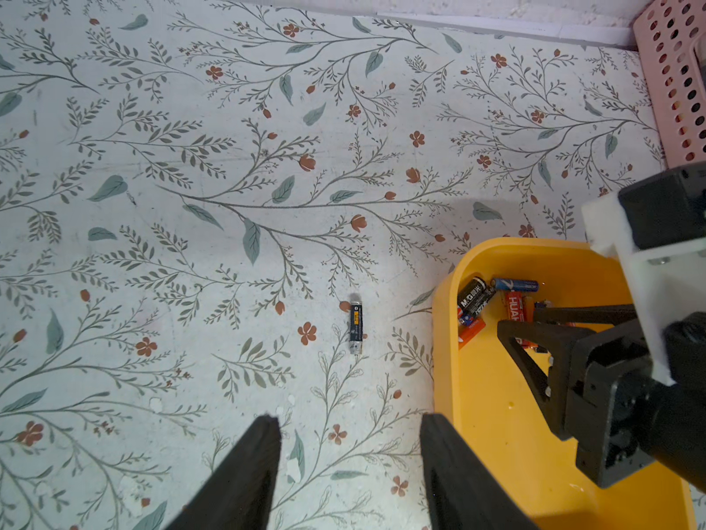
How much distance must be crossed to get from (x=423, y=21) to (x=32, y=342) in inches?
18.30

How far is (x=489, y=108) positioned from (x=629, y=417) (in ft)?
0.946

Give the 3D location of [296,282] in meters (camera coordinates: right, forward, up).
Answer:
(-0.050, 0.262, -0.014)

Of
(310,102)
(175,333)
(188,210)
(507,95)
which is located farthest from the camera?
(507,95)

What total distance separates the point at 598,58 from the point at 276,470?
496 millimetres

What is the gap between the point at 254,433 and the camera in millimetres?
76

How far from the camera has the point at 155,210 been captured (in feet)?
0.859

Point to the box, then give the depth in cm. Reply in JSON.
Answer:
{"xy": [504, 436], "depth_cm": 24.7}

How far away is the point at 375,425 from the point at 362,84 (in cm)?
30.7

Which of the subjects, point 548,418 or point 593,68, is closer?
point 548,418

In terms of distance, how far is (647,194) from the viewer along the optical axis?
0.129 m

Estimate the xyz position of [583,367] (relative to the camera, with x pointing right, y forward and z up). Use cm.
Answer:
(11.9, 15.1, -4.9)

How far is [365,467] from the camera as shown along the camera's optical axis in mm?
237

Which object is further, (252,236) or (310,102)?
(310,102)

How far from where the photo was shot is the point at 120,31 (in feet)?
0.957

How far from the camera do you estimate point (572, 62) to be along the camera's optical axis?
13.39 inches

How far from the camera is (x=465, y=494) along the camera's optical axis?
0.210ft

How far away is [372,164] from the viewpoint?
0.291m
